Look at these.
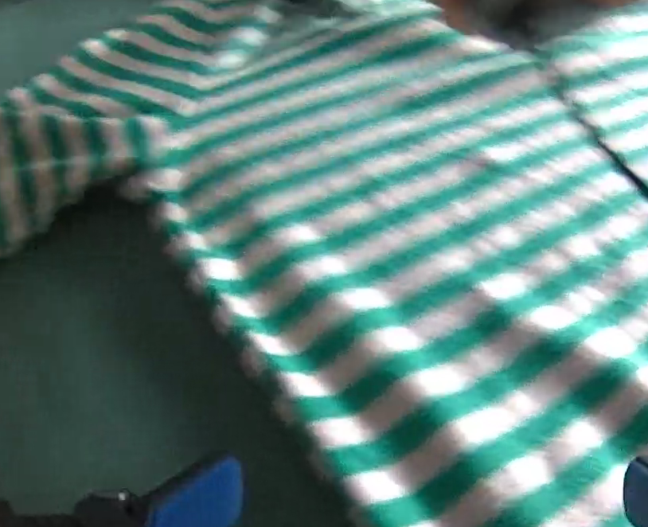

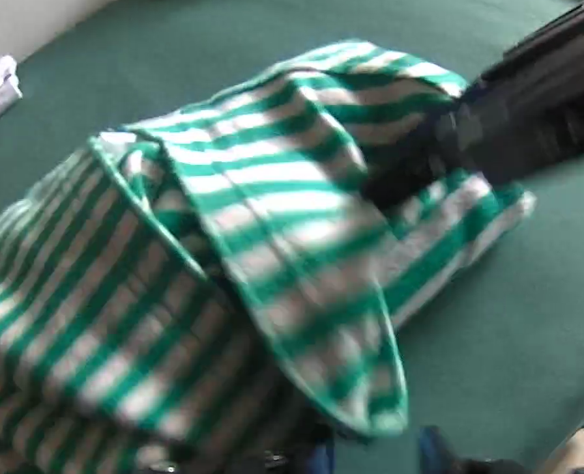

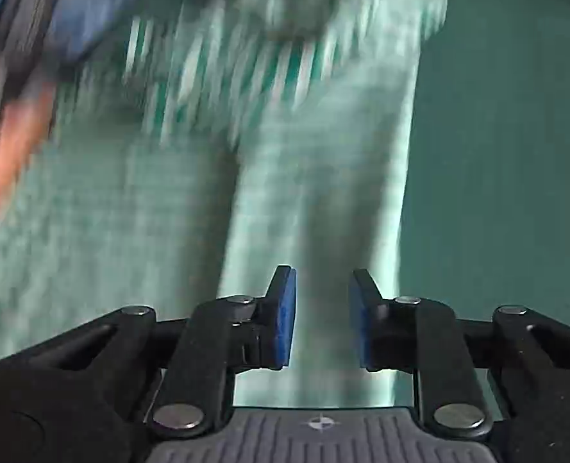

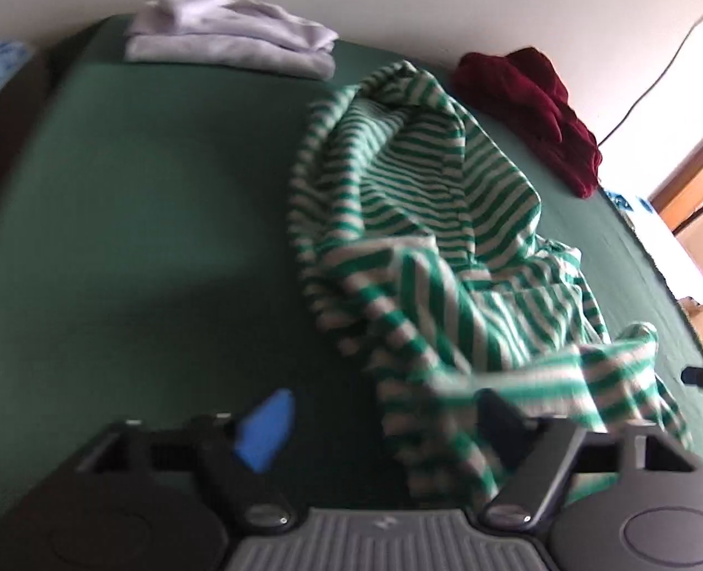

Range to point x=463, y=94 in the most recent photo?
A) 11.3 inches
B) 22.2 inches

B) 22.2 inches

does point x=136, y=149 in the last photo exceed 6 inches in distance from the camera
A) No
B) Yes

B) Yes

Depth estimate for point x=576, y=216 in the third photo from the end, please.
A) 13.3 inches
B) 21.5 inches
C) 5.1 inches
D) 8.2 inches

D) 8.2 inches

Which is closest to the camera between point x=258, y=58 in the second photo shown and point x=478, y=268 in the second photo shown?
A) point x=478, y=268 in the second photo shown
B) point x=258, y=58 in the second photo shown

A) point x=478, y=268 in the second photo shown

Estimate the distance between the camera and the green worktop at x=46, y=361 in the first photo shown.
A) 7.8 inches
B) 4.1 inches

A) 7.8 inches

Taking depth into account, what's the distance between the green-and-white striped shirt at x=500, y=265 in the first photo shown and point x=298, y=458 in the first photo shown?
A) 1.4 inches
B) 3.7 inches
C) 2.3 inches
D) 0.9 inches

B) 3.7 inches

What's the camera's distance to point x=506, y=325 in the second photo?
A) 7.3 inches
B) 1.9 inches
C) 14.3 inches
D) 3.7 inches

A) 7.3 inches

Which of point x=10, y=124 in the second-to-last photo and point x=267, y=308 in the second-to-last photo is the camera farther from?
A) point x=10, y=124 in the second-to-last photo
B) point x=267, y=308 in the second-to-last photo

A) point x=10, y=124 in the second-to-last photo

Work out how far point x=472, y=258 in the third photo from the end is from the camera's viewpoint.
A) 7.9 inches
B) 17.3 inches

A) 7.9 inches

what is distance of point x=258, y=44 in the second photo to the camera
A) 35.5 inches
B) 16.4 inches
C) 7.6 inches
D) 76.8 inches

B) 16.4 inches

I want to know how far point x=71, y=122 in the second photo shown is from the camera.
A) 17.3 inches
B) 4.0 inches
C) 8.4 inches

A) 17.3 inches

